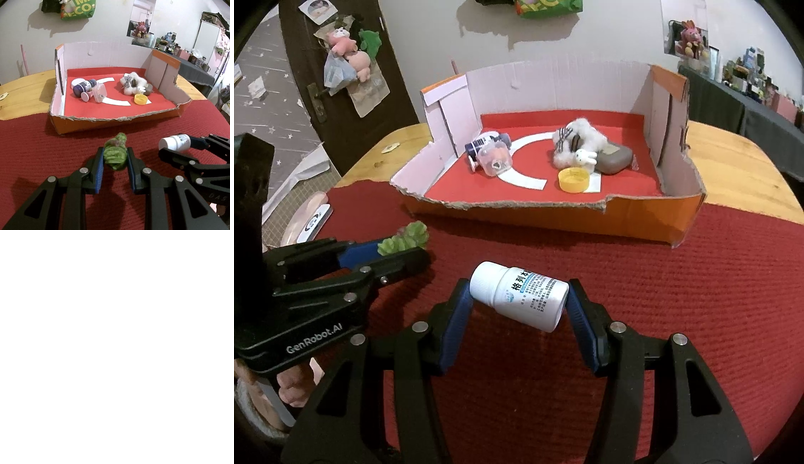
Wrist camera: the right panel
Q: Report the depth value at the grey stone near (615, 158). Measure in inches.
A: The grey stone near (615, 158) sits about 7.8 in away.
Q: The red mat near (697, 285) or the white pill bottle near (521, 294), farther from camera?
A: The red mat lies farther out.
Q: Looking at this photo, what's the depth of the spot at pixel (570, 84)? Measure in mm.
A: Estimated at 252 mm.
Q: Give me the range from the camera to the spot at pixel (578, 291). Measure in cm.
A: 9.9 cm or so.
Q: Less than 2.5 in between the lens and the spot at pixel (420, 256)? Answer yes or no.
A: No
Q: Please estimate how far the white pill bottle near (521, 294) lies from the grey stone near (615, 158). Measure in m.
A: The distance is about 0.172 m.
